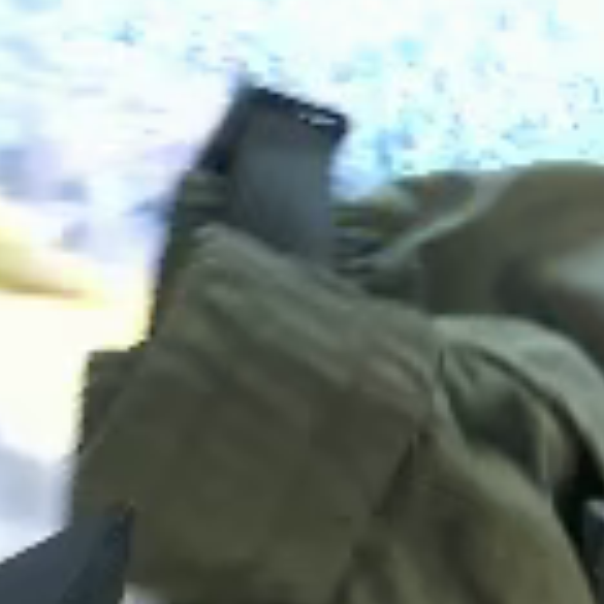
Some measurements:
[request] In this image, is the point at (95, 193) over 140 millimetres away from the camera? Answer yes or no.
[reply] Yes.
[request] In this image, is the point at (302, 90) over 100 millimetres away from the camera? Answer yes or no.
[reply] Yes.
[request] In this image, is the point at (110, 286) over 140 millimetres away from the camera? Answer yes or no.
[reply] Yes.
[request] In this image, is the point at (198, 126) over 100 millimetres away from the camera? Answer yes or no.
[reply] Yes.
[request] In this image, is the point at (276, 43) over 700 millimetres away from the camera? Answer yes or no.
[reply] No.
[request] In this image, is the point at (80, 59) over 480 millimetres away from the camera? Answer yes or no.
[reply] No.
